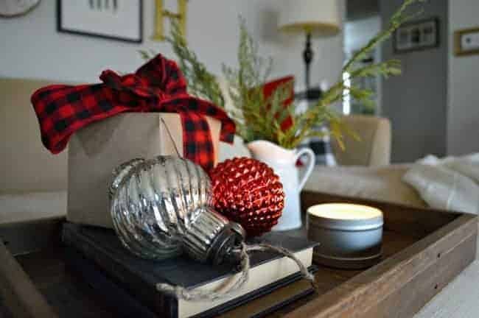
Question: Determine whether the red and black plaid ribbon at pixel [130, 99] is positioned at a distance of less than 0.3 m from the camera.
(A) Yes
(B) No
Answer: (B)

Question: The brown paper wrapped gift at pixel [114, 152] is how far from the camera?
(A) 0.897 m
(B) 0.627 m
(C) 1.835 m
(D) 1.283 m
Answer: (B)

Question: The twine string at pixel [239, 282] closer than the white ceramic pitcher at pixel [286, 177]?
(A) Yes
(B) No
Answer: (A)

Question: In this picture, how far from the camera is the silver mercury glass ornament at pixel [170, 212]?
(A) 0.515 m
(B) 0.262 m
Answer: (A)

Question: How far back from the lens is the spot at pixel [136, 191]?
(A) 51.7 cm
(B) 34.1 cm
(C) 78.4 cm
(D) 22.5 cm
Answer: (A)

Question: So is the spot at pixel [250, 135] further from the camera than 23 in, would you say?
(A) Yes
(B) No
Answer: (A)

